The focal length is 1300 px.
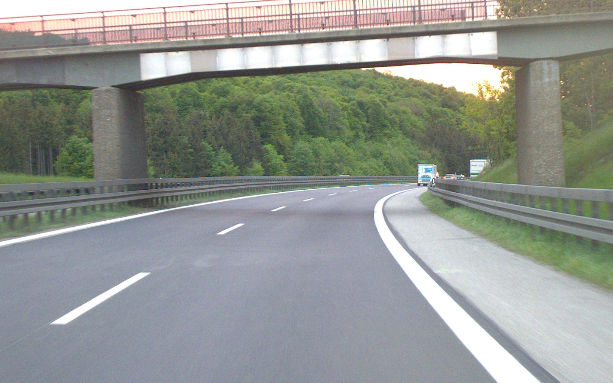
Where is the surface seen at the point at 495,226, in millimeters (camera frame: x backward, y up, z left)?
(-31337, -834, -4564)

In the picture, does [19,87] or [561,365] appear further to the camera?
[19,87]

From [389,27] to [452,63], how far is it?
17.3 feet

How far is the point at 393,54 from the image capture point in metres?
45.3

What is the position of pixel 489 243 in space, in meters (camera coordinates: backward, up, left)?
(-27.07, -1.08, -3.81)

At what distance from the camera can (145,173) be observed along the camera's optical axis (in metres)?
48.6

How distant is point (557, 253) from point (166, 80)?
28.1 meters

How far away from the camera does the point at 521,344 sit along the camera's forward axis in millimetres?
11526

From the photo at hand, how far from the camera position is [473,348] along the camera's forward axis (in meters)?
11.3

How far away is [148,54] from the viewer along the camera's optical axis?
153 feet

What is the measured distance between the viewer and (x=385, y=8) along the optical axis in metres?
44.9

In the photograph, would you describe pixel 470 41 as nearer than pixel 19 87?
Yes

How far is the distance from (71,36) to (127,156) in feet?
15.7

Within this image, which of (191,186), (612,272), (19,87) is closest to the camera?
(612,272)

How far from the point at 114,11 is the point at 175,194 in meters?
8.37

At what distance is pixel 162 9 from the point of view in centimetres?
4610

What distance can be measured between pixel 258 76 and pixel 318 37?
5949mm

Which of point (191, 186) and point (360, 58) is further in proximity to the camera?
point (191, 186)

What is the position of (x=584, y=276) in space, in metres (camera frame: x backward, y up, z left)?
(-18.31, -1.19, -3.92)

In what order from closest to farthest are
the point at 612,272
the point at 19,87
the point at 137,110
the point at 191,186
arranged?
the point at 612,272 < the point at 137,110 < the point at 19,87 < the point at 191,186

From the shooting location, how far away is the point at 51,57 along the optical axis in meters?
46.7

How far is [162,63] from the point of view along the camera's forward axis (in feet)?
152

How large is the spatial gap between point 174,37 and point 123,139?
4.05m
